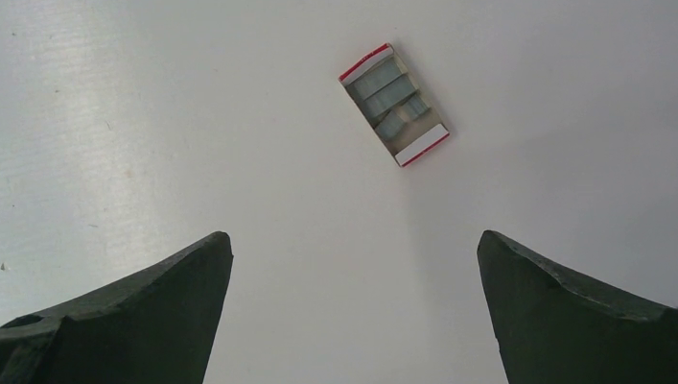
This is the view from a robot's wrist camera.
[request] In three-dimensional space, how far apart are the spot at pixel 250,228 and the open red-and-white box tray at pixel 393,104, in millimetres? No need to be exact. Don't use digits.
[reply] one hundred twenty-two millimetres
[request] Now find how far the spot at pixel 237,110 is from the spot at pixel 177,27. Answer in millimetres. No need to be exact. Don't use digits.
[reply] fifty-nine millimetres
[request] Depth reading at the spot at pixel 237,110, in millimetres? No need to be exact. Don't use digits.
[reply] two hundred fifty-eight millimetres
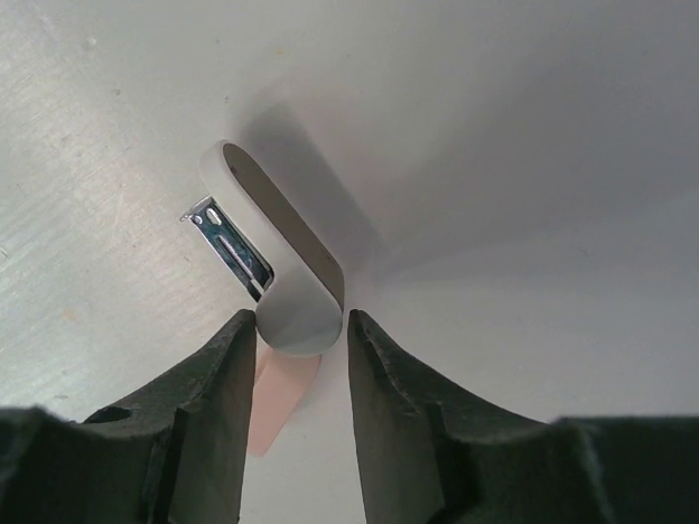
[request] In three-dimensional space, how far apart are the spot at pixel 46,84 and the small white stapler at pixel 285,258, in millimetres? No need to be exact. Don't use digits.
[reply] ninety-one millimetres
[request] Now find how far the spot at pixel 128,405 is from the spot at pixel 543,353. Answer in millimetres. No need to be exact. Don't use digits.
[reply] one hundred forty-seven millimetres
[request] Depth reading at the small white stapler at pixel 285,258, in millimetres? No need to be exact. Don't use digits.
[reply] one hundred twenty-six millimetres
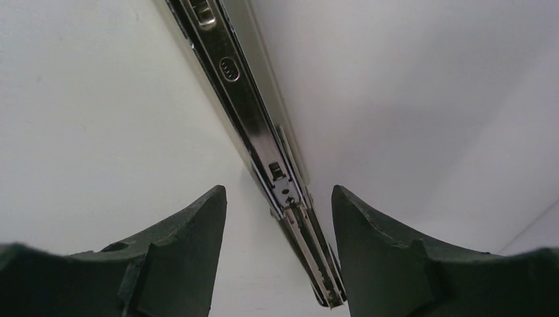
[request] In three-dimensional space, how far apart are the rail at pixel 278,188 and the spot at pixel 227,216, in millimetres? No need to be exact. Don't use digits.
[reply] sixty-six millimetres
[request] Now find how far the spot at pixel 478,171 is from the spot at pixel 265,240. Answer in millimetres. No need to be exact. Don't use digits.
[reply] one hundred seventy-five millimetres
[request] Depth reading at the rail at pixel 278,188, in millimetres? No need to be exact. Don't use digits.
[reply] one hundred forty-one millimetres
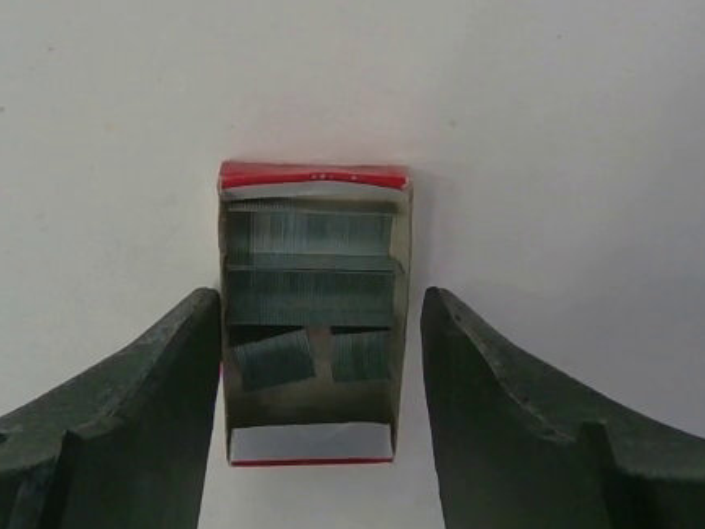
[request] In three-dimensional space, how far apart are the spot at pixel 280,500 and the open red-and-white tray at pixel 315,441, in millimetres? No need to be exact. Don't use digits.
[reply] thirty-one millimetres
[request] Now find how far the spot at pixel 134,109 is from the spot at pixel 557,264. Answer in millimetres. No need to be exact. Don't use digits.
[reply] ninety-seven millimetres
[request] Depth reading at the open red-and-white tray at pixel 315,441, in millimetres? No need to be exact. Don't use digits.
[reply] one hundred fifty-five millimetres
